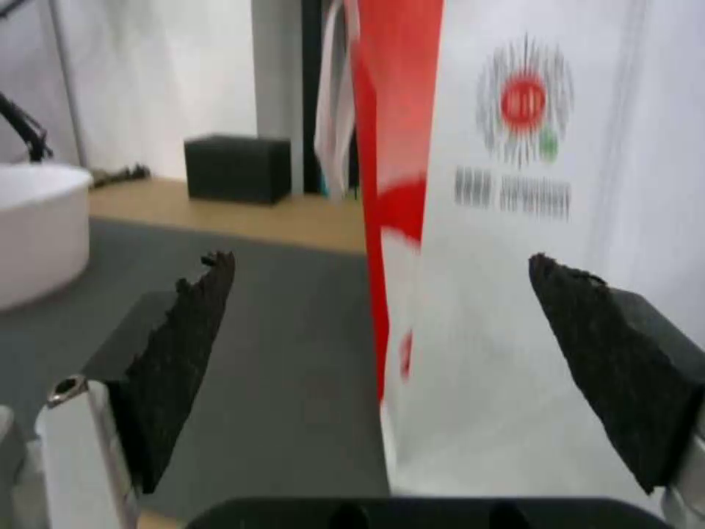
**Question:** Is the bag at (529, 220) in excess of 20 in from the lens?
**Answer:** No

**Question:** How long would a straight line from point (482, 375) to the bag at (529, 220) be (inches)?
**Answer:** 3.1

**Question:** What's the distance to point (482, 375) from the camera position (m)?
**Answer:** 0.227

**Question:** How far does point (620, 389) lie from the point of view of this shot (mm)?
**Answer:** 89

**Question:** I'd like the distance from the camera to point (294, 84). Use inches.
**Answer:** 40.7

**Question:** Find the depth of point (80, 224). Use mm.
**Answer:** 464

